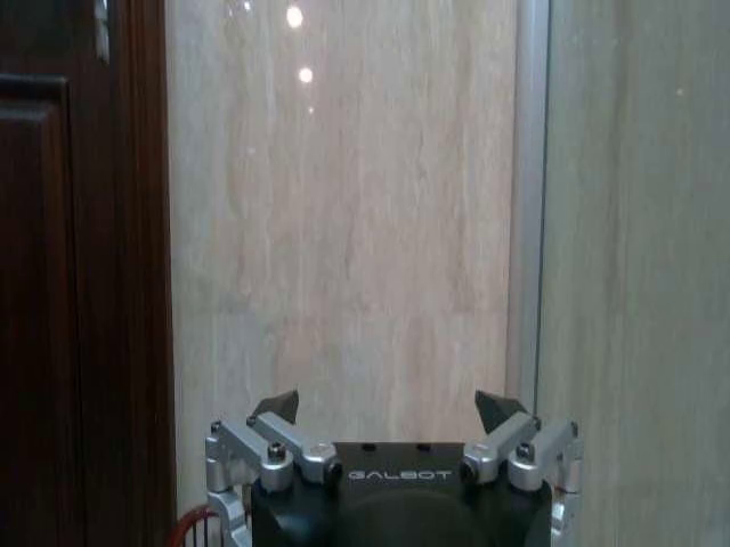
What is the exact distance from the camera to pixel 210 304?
1.534ft

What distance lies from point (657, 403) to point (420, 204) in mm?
281

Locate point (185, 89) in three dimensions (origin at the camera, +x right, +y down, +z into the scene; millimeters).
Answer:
(-224, -174, 449)

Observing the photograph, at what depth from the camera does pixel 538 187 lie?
1.512 feet

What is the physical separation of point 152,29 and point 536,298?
1.746 ft

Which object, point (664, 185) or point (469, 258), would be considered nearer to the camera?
point (664, 185)

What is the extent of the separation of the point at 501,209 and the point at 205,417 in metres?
0.429

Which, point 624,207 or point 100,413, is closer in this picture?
point 624,207

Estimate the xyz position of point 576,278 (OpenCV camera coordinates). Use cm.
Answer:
(24.1, 0.0, 42.7)

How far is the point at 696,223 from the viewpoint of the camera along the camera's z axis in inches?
11.54

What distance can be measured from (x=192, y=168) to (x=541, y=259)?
440mm

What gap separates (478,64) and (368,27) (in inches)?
5.43

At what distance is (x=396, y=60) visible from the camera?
17.73 inches

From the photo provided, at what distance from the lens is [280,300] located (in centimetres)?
46.8

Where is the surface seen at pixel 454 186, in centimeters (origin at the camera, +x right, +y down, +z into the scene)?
(10.7, -8.7, 46.2)

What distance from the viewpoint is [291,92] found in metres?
0.451

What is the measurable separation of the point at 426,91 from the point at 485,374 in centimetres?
27.9

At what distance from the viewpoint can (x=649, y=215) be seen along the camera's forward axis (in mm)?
336

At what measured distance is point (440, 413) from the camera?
1.576ft

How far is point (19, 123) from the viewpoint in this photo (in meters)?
0.562

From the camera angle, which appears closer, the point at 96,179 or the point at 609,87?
the point at 609,87
